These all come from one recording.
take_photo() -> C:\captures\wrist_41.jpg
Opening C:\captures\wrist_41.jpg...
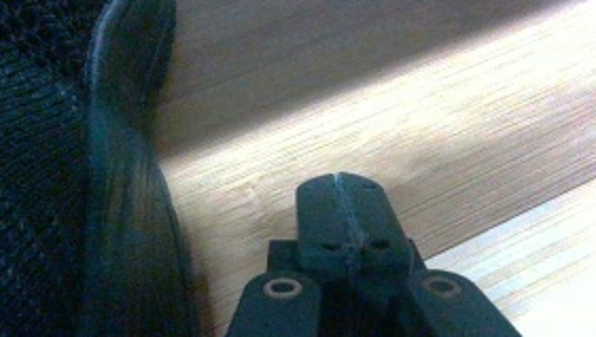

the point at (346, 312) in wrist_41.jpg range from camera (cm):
7.7
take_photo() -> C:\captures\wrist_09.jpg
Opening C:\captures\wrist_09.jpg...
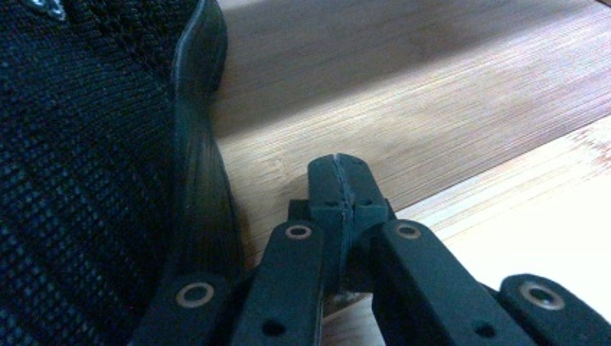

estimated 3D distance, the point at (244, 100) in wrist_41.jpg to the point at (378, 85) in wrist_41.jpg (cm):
4.2
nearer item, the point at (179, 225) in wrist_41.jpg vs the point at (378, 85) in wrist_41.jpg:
point at (179, 225) in wrist_41.jpg
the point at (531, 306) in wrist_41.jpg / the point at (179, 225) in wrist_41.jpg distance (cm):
8.8
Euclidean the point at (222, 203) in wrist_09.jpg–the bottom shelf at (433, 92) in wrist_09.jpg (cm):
10.6
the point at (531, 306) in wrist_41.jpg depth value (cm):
10.4
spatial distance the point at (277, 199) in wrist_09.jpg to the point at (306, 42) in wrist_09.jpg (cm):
9.4
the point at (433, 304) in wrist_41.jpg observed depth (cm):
6.5
